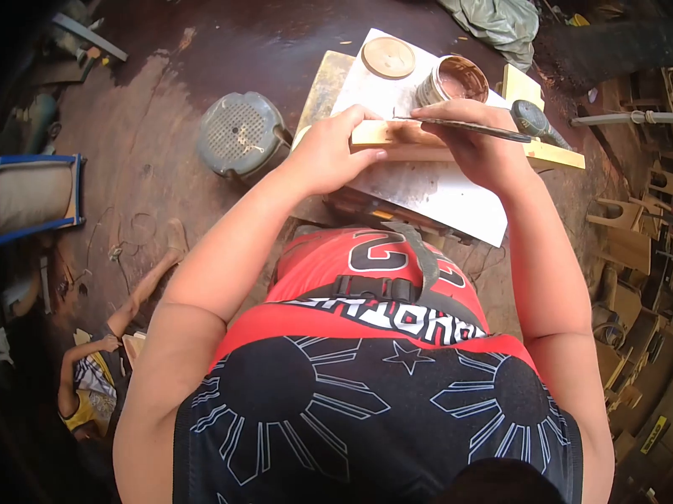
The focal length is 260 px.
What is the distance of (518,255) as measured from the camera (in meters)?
0.256

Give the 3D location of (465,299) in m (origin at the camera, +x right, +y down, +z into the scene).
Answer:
(0.147, 0.054, 0.266)

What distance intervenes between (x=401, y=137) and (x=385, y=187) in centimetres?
19.6

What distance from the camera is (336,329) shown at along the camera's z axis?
0.192 meters

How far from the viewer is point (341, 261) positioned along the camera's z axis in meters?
0.291

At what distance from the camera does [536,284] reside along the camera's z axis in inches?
9.18

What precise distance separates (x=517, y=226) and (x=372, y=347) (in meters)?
0.211

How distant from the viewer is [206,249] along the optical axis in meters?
0.285

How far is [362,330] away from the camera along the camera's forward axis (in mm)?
197

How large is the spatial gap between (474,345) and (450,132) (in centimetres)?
20.9

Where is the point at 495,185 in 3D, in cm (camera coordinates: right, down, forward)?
(16.6, -7.3, 23.2)

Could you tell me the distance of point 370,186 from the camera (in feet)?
1.666

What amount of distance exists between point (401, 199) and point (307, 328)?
403mm

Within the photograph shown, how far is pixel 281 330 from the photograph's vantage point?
0.181 meters

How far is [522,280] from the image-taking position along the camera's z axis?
0.850ft

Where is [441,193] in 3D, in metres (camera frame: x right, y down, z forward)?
(0.226, -0.129, 0.523)
